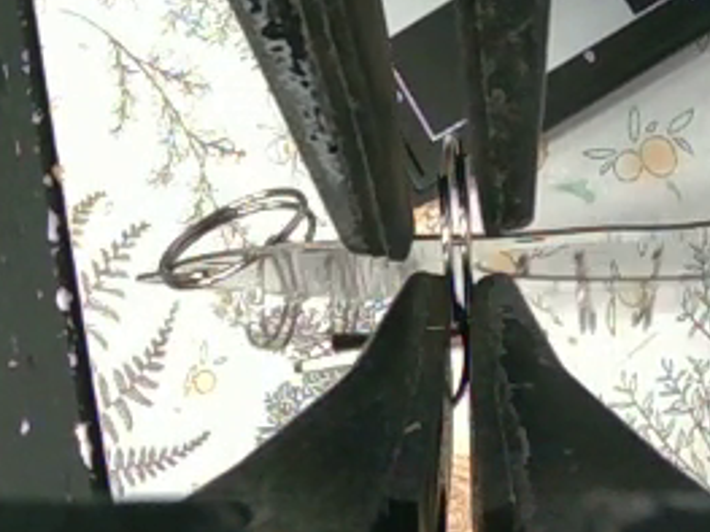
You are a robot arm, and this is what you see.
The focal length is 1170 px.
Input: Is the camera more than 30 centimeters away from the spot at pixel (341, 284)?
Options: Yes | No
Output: Yes
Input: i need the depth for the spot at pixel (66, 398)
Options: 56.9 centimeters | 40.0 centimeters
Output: 40.0 centimeters
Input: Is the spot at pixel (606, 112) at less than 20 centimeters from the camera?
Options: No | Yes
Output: No
